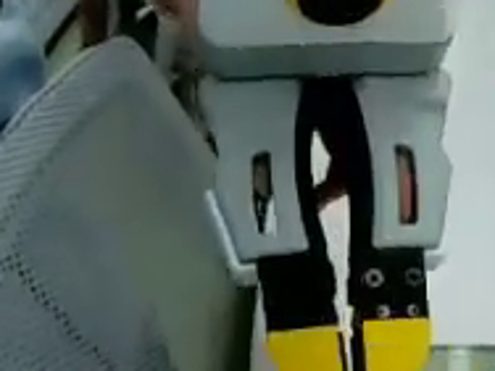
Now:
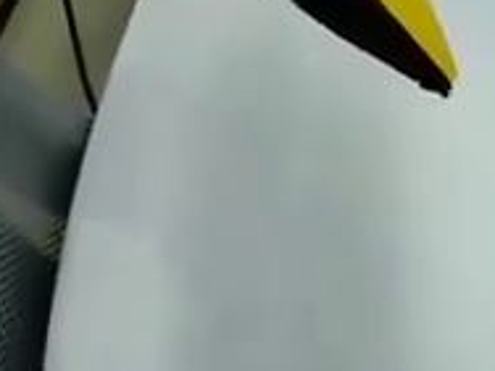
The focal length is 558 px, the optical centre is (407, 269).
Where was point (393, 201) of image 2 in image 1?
[473, 271]
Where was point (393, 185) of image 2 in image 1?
[472, 263]
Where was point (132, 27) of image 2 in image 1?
hidden
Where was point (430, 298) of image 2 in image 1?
out of view
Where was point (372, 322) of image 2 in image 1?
[470, 333]
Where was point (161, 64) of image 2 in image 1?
hidden
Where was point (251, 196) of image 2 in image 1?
hidden
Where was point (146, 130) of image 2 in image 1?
hidden
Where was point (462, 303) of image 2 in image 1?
out of view
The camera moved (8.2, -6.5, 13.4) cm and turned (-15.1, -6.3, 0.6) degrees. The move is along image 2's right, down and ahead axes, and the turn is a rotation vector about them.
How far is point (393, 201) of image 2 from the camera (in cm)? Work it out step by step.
Match in image 1: (473, 271)
Lens distortion: small
Corrected for the turn = (473, 271) rotated by (15.1, 6.3, -0.6) degrees = (539, 118)
Disparity in x = 539 - 393 = 146 px
Pixels from centre = 539 - 407 = 132 px
Depth = (focal length × move right - pixels from centre × move ahead) / disparity = (558 × 8.2 - 132 × 13.4) / 146 = (4575.6 - 1768.8) / 146 = 2806.8 / 146 = 19.2 cm
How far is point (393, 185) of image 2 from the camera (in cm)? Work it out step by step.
Match in image 1: (472, 263)
Lens distortion: small
Corrected for the turn = (472, 263) rotated by (15.1, 6.3, -0.6) degrees = (539, 109)
Disparity in x = 539 - 393 = 146 px
Pixels from centre = 539 - 407 = 132 px
Depth = (focal length × move right - pixels from centre × move ahead) / disparity = (558 × 8.2 - 132 × 13.4) / 146 = (4575.6 - 1768.8) / 146 = 2806.8 / 146 = 19.2 cm
